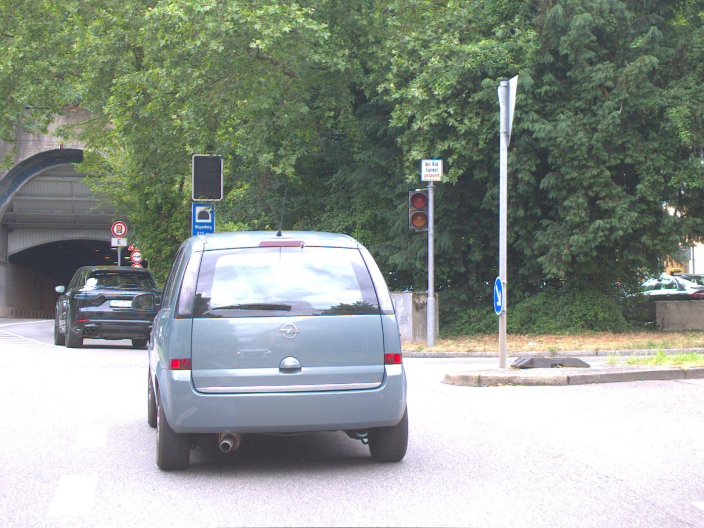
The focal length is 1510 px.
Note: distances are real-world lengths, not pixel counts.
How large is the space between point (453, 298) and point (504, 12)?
6002 mm

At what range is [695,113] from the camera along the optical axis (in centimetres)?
2696

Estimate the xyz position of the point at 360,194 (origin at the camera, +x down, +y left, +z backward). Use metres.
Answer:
(-1.56, -0.19, -34.20)

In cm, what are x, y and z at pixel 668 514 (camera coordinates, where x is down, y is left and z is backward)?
(141, -179, -856)

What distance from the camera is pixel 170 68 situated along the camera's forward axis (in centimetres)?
3853

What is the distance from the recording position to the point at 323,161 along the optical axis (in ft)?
114

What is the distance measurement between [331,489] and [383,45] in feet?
86.8

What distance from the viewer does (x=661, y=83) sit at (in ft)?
86.5

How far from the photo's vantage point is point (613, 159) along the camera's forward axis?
90.0ft

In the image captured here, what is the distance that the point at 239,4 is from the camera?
30096 mm

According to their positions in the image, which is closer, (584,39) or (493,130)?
(584,39)

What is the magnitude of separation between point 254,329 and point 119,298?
19.9 m

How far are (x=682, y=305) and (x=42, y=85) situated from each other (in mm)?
19968

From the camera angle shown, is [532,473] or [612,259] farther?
[612,259]

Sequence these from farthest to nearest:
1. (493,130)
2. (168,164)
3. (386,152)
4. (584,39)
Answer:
(168,164), (386,152), (493,130), (584,39)

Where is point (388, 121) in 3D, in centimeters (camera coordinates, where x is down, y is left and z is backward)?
(-292, -76, -3114)

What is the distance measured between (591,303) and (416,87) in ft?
18.4

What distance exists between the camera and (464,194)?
30.2m

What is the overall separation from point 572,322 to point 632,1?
6404 millimetres

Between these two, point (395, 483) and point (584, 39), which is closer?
point (395, 483)

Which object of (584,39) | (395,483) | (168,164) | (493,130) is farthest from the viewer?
(168,164)

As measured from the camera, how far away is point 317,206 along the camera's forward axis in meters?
34.3

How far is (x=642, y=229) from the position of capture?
27.8m
